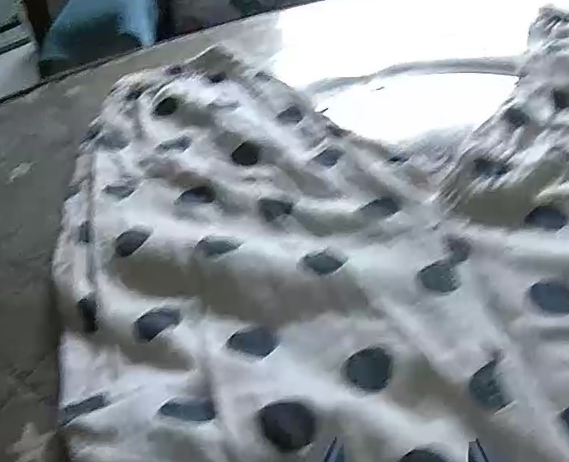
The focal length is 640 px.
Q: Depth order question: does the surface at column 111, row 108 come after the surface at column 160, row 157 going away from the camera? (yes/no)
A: Yes.
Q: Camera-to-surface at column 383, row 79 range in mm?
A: Around 460 mm.
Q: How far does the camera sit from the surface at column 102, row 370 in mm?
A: Around 266 mm.
